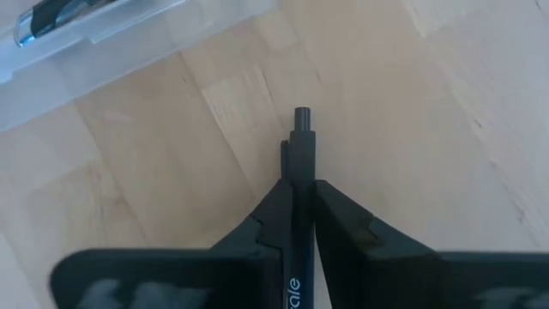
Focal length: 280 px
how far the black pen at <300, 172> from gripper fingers approximately 15 mm
